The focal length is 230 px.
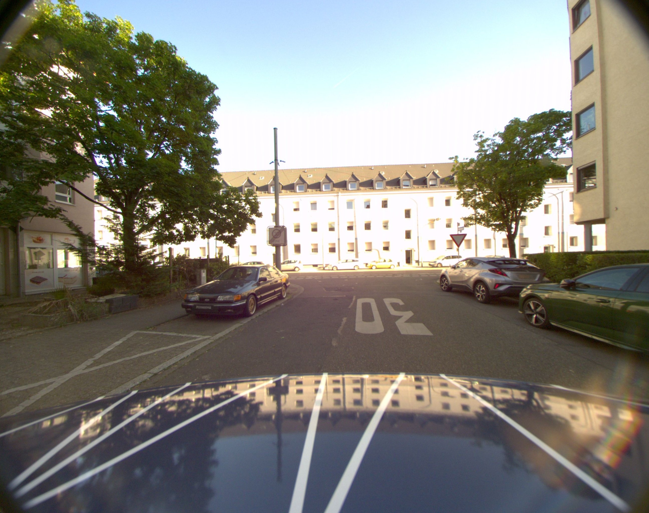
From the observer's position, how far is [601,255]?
853 centimetres

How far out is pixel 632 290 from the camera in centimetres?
330

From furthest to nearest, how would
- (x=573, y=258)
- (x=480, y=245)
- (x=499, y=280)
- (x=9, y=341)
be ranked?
(x=480, y=245) → (x=573, y=258) → (x=499, y=280) → (x=9, y=341)

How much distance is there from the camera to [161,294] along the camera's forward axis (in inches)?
309

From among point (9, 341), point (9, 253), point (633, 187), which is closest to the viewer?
point (9, 341)

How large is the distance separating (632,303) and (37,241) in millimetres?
20458

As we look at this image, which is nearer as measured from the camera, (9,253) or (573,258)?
(573,258)

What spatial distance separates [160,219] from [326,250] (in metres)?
23.5

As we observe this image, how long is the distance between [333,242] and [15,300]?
27.5 meters

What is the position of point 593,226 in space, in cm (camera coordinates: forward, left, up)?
(1262, -1483, 178)

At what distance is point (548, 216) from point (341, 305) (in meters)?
39.3

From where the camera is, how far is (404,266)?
3233 centimetres

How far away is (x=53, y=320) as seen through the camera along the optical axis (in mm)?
5434

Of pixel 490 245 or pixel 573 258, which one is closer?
pixel 573 258

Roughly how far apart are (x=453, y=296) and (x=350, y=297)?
436 cm

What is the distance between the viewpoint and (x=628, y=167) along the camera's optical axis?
9.44m

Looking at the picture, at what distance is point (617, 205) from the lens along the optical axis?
390 inches

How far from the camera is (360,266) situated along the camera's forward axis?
29.2 meters

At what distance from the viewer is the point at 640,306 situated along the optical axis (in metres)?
3.13

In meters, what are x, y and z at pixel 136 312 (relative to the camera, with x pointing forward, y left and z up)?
(7.03, 5.84, -1.65)

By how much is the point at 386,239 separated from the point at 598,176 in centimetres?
2247

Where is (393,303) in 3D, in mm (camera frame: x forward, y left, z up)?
(8000, -2377, -1571)
